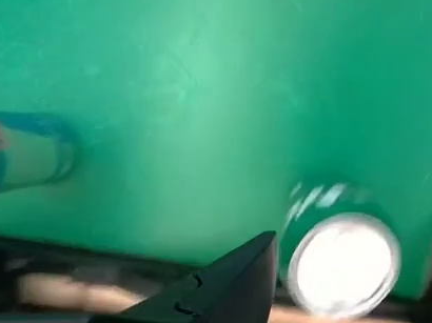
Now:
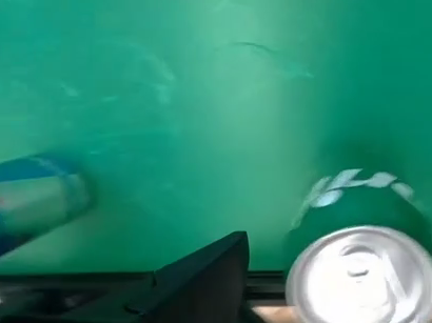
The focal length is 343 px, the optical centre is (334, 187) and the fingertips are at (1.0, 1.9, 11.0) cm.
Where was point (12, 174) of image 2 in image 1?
[14, 125]
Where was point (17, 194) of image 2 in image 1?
[18, 142]
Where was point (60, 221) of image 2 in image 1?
[40, 181]
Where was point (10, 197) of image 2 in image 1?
[10, 142]
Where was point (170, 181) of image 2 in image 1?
[154, 169]
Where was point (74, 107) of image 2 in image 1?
[90, 85]
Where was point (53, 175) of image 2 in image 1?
[50, 137]
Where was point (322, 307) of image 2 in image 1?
[306, 280]
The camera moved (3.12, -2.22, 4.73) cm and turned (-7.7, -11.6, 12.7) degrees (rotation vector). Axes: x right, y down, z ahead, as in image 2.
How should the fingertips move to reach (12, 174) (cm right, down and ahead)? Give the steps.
Match in image 1: (14, 125)
Lens distortion: small
Without the rotation = (14, 125) rotated by (7.7, 11.6, -12.7) degrees = (111, 146)
Shift in x = 111 - 12 = 99 px
Pixels from centre = 111 - 334 = -223 px
Depth = (focal length * move right - pixels from centre * move ahead) / shift = (343 * 3.12 - (-223) * 4.73) / 99 = (1070.16 - (-1054.79)) / 99 = 2124.95 / 99 = 21.5 cm
Right of the camera ≈ -20.5 cm
Down from the camera ≈ -0.8 cm
Offset = (right, down, depth) - fingertips = (-20.5, -0.8, 21.5) - (1.0, 1.9, 11.0) = (-21.5, -2.7, 10.5) cm
Between the fingers? no
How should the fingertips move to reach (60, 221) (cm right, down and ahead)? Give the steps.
Match in image 1: (40, 181)
Lens distortion: small
Without the rotation = (40, 181) rotated by (7.7, 11.6, -12.7) degrees = (144, 188)
Shift in x = 144 - 60 = 84 px
Pixels from centre = 144 - 334 = -190 px
Depth = (focal length * move right - pixels from centre * move ahead) / shift = (343 * 3.12 - (-190) * 4.73) / 84 = (1070.16 - (-898.7)) / 84 = 1968.86 / 84 = 23.4 cm
Right of the camera ≈ -19.0 cm
Down from the camera ≈ 2.4 cm
Offset = (right, down, depth) - fingertips = (-19.0, 2.4, 23.4) - (1.0, 1.9, 11.0) = (-20.0, 0.5, 12.4) cm
Between the fingers? no
